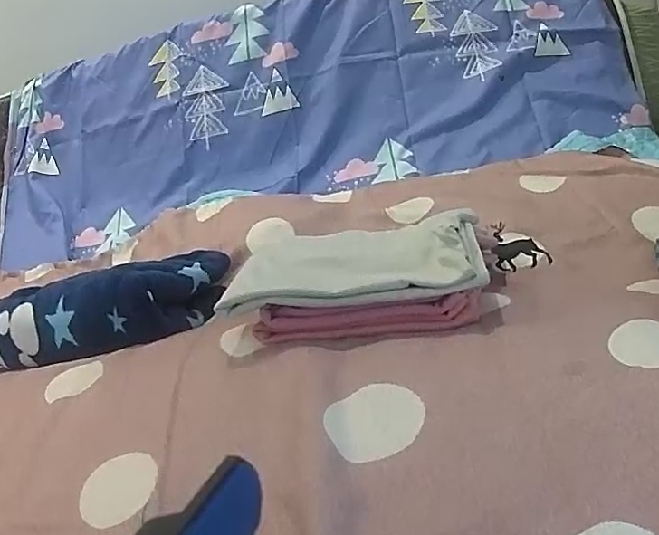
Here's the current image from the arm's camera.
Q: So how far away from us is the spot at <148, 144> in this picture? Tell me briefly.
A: It's 119.4 centimetres away.
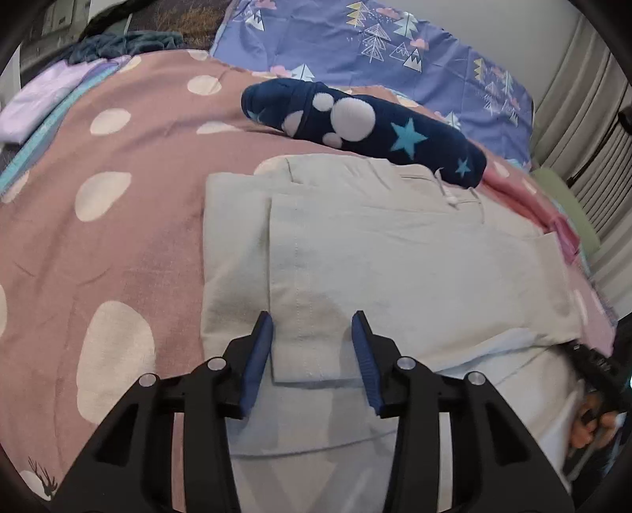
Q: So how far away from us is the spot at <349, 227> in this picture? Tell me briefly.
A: It's 17.0 centimetres away.
